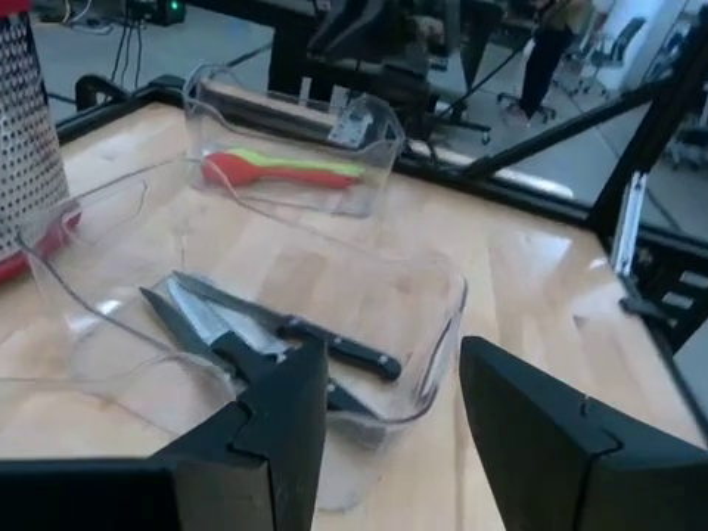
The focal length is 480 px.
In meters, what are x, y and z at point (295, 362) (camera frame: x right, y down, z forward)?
(-0.011, 0.018, 0.091)

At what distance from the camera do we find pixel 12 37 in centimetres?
30.7

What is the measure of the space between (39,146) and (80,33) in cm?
416.2

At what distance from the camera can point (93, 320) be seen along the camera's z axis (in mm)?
348

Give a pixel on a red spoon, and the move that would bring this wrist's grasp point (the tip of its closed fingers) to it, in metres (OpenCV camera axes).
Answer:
(224, 167), offset (-0.166, -0.140, 0.473)

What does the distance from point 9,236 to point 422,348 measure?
13.13 inches

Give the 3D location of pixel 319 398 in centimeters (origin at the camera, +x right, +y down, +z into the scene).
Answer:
(-0.6, 2.5, 8.8)

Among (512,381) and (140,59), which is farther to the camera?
(140,59)

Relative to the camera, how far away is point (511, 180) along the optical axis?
754 mm

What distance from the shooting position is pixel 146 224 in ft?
1.51

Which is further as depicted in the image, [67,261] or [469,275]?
[469,275]

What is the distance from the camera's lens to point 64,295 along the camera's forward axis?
0.36m

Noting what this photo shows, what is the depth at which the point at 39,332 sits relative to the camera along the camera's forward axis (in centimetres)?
32.7

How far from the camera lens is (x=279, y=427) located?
6.5 cm

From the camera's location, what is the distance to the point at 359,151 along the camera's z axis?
2.337 ft

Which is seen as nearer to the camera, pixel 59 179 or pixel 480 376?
pixel 480 376

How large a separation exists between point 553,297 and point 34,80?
52.5 cm

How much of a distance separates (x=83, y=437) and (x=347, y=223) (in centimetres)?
35.9
